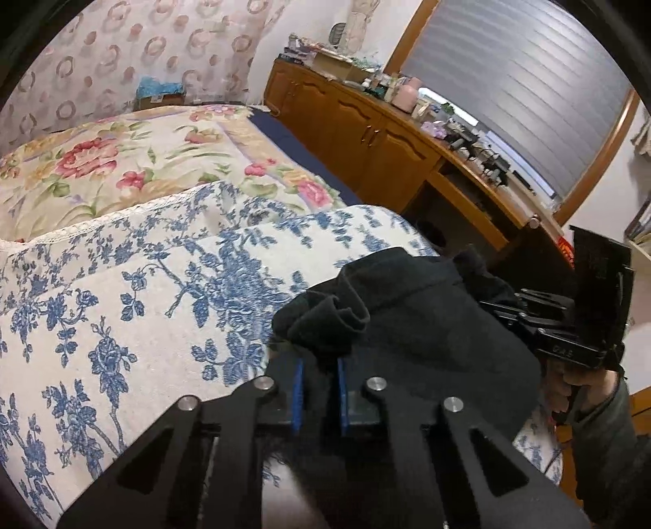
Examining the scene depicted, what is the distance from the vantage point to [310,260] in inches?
7.57

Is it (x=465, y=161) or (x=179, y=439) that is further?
(x=465, y=161)

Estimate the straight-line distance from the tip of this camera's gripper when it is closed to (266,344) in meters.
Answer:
0.035

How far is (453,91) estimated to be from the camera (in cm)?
111.5

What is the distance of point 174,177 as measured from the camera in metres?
0.562

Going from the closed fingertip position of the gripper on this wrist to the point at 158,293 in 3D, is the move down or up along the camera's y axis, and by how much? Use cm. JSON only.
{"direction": "up", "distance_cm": 2.1}

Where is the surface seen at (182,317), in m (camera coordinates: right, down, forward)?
(-0.081, 0.027, 0.128)

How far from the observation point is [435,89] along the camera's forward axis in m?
1.188

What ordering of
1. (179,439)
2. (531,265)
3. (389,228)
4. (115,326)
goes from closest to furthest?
(179,439), (115,326), (389,228), (531,265)

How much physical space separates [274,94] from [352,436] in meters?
2.133

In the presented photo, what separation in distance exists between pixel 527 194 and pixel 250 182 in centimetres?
136.9

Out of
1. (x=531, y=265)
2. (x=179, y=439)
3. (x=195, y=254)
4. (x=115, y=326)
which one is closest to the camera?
(x=179, y=439)

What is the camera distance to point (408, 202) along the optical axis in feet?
3.849

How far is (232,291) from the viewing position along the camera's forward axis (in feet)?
0.498

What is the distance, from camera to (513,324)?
0.164 metres

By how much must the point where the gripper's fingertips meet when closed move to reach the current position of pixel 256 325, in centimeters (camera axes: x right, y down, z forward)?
(-3.9, -0.2, 1.4)

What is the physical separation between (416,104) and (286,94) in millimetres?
954

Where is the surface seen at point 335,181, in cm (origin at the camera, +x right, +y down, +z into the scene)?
(4.3, -31.8, 85.7)

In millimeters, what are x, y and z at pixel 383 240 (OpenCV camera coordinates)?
(61, -30, 244)

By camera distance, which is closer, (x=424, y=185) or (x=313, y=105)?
(x=424, y=185)

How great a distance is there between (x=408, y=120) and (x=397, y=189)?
1.286 feet

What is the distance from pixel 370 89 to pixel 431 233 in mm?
999

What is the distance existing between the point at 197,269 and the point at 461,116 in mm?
1697

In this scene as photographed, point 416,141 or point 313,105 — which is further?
point 313,105

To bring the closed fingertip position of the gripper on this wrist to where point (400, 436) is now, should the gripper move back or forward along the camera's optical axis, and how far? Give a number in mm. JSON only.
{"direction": "back", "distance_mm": 77}

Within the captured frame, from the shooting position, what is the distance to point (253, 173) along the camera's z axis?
2.272 feet

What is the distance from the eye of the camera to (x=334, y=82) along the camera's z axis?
118.6 centimetres
